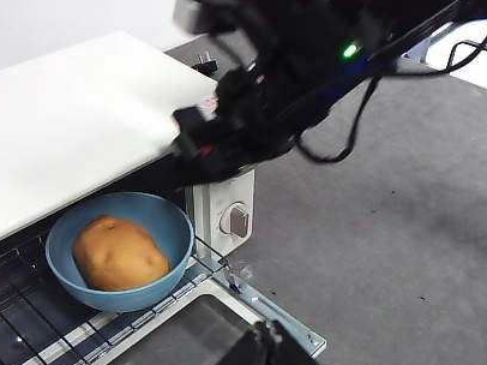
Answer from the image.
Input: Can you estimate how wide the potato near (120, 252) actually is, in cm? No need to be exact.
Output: Somewhere near 7 centimetres.
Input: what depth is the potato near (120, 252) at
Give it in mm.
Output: Estimated at 458 millimetres.
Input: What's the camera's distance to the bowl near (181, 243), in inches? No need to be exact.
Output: It's roughly 20 inches from the lens.
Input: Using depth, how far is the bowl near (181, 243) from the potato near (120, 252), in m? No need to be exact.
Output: 0.07 metres
